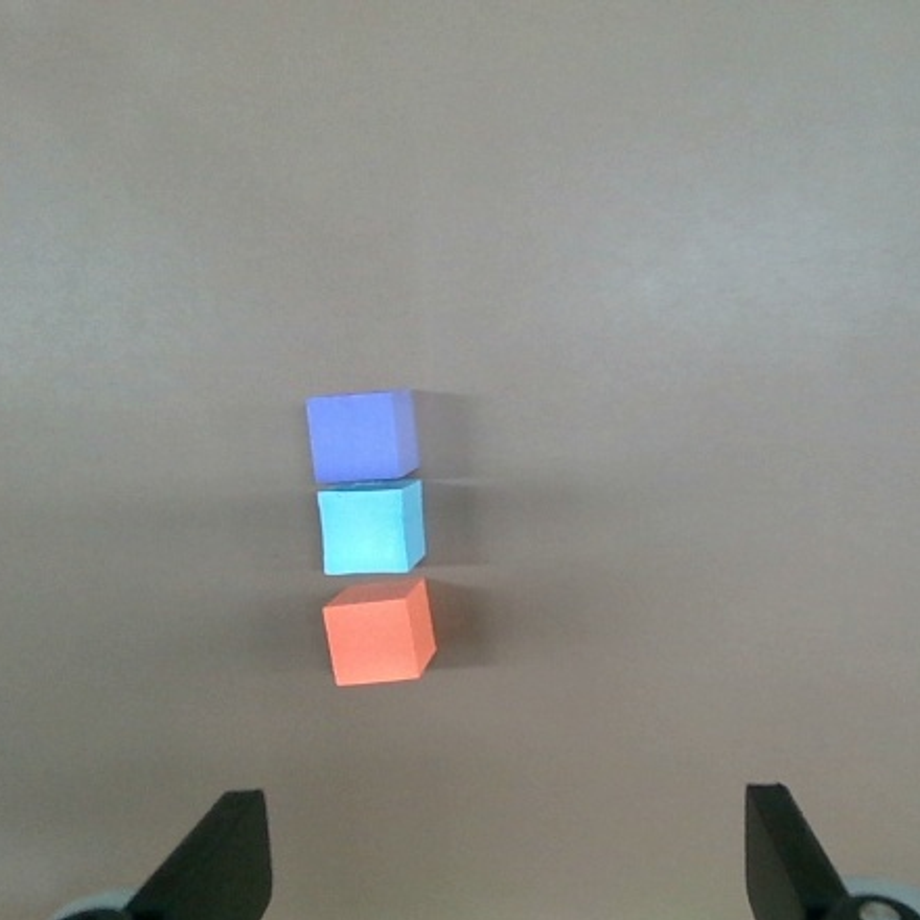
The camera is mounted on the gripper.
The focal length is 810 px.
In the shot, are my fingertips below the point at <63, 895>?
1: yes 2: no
2
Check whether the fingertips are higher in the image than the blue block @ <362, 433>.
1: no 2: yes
1
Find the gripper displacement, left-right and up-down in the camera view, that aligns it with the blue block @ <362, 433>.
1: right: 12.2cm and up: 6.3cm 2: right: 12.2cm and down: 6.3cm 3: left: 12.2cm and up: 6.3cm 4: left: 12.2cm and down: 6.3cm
3
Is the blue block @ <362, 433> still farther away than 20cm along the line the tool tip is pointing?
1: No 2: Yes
2
